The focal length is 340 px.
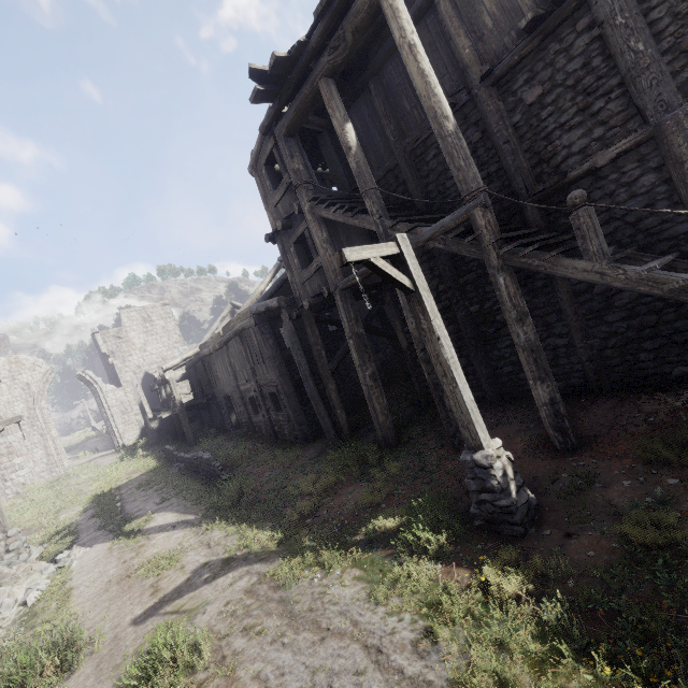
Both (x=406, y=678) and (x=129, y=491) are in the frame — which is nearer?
(x=406, y=678)

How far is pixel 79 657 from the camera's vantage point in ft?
18.0

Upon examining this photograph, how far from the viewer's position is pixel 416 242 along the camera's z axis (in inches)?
307

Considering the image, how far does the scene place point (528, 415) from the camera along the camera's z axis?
8359 mm

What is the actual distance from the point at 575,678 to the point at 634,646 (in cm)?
68

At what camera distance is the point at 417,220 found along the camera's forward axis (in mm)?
8555

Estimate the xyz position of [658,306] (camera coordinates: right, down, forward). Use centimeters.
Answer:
(615, -73, 673)

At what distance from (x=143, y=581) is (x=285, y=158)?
11.4 meters

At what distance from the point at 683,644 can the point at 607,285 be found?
4484mm

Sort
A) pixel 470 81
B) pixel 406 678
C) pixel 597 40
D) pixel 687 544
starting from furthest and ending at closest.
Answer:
pixel 470 81 > pixel 597 40 > pixel 687 544 > pixel 406 678

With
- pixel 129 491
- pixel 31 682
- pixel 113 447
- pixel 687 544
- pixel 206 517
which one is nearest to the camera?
pixel 687 544

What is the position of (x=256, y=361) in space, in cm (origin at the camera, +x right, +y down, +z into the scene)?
(-386, 78, 1514)

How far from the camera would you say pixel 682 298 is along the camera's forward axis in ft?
16.0

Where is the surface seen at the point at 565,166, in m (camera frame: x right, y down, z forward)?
(4.68, -3.75, 7.25)

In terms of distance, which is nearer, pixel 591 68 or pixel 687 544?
pixel 687 544

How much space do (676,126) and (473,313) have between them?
5150mm

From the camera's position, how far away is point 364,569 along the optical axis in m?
5.48

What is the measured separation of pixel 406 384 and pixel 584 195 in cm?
969

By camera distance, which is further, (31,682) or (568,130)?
(568,130)

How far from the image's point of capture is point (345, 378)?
1524 centimetres

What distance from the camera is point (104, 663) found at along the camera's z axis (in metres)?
5.38

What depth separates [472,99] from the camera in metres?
8.26

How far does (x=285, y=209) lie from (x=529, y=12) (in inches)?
299
